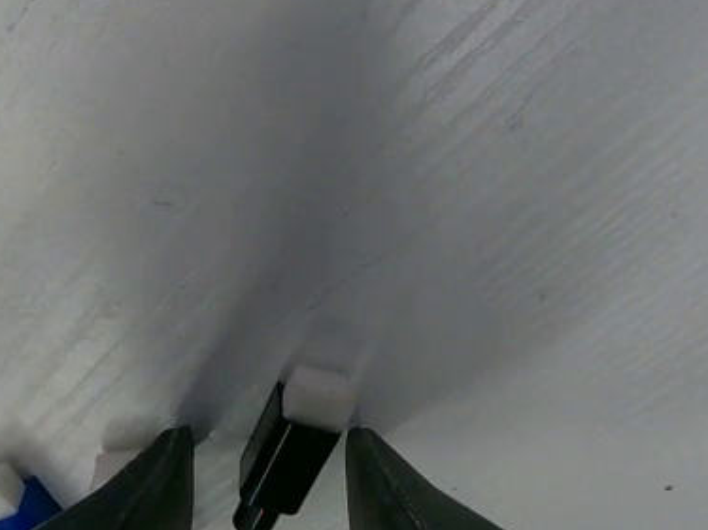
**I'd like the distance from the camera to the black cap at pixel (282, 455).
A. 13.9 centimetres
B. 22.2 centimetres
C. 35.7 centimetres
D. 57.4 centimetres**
A. 13.9 centimetres

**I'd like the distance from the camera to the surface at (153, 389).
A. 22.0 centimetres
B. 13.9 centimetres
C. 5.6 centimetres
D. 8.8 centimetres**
B. 13.9 centimetres

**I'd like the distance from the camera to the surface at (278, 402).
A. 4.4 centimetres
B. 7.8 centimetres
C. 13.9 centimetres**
C. 13.9 centimetres

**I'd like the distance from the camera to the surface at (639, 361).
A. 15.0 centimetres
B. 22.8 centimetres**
A. 15.0 centimetres

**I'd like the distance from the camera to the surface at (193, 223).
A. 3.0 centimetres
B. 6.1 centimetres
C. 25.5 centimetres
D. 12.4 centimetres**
D. 12.4 centimetres

